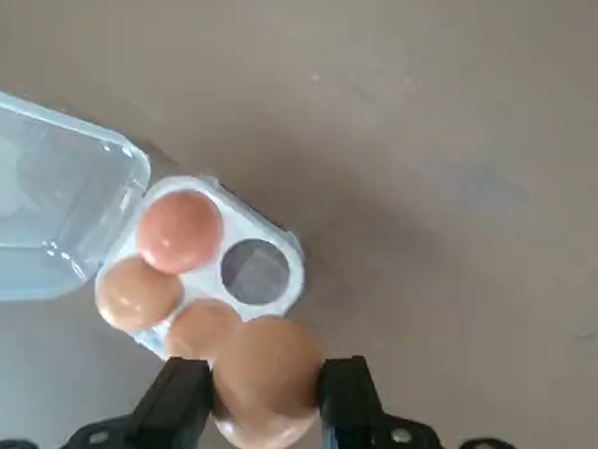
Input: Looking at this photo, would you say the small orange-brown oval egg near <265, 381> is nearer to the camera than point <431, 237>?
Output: Yes
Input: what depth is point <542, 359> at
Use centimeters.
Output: 28.8 cm
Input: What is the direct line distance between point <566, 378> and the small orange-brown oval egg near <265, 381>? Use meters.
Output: 0.254 m
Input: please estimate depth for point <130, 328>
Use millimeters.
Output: 238 mm
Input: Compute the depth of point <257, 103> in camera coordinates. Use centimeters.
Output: 26.3 cm
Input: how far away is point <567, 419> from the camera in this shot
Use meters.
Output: 0.296 m
